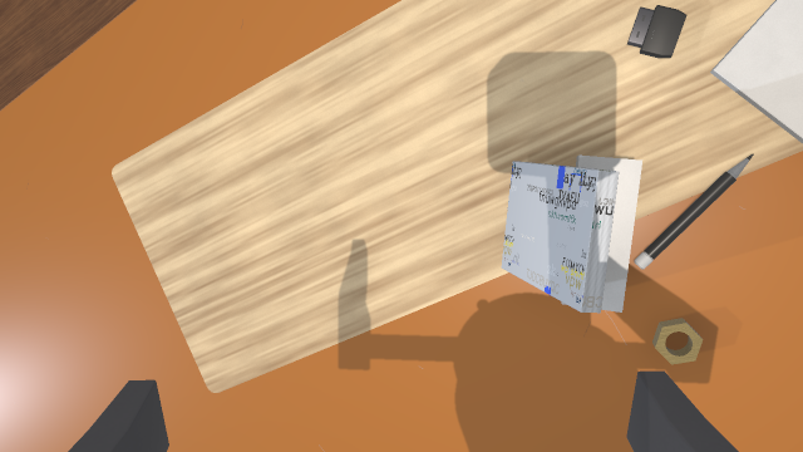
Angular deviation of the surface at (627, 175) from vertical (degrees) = 90
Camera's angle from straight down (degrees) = 16
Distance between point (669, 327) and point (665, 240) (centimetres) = 6
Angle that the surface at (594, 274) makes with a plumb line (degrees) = 63
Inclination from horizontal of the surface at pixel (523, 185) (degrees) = 63
